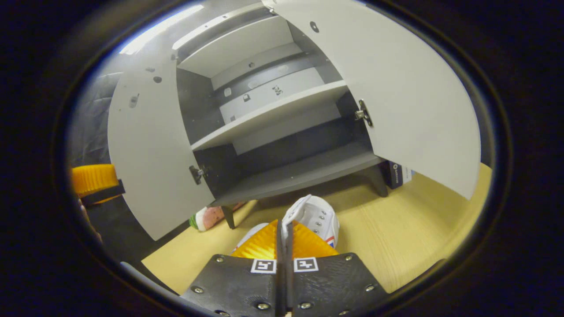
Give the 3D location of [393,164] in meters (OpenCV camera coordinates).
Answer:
(0.283, 0.009, 0.280)

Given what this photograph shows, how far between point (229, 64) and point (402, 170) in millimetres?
852

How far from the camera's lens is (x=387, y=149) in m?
0.20

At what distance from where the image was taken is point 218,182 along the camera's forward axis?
0.42 m

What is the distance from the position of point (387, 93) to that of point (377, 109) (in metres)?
0.06

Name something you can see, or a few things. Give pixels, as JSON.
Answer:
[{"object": "open shoe cabinet", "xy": [282, 119]}]

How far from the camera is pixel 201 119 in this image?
1.455 ft

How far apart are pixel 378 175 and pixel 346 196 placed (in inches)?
4.82

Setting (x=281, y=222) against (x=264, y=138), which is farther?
(x=264, y=138)

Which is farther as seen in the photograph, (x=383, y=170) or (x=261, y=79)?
(x=261, y=79)

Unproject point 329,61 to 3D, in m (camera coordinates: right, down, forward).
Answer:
(0.122, -0.295, 0.262)

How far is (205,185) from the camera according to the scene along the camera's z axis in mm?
358

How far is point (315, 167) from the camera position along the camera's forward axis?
1.180 feet

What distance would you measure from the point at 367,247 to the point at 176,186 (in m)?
0.42

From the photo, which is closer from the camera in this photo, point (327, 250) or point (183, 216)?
point (327, 250)

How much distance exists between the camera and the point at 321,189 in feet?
1.54

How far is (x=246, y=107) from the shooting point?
0.56 metres

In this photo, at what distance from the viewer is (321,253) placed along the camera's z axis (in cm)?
7.6
